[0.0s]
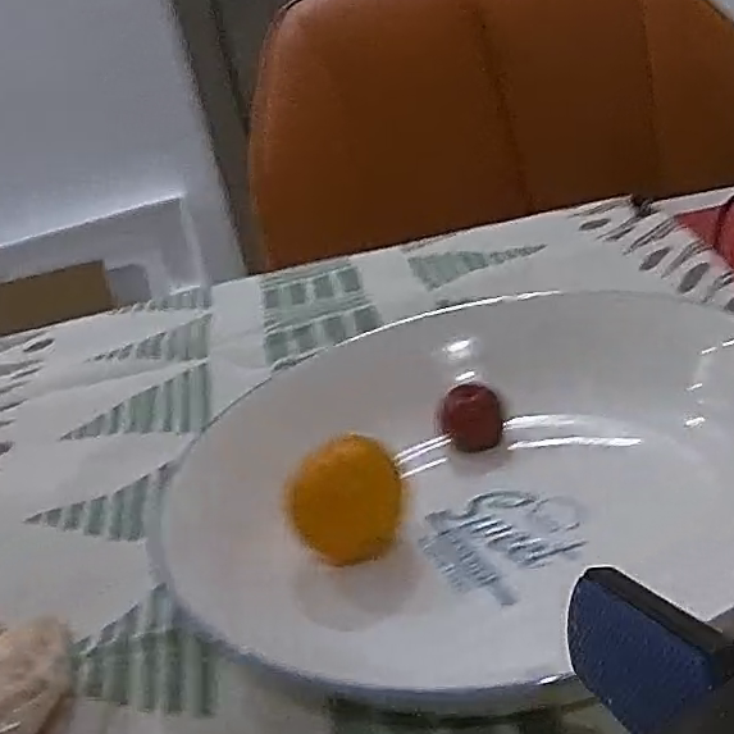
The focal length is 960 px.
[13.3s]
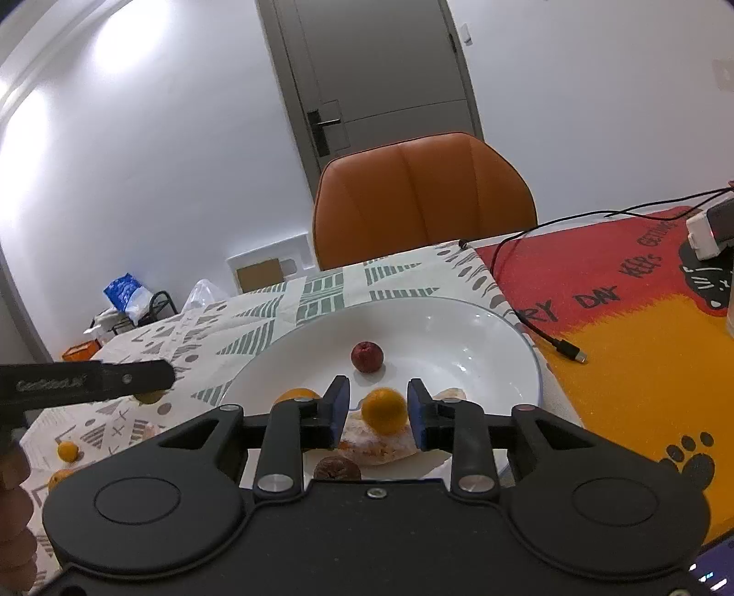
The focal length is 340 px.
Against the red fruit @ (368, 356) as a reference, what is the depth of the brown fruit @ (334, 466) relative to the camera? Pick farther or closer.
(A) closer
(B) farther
A
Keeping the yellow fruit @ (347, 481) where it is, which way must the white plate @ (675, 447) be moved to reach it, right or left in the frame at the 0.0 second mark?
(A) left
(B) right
A
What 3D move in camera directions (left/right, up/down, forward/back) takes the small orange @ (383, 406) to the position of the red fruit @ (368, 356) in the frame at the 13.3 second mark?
Left: 10 mm, then up: 15 mm, then forward: 78 mm
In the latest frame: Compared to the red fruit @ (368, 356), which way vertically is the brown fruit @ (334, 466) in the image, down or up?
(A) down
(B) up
A
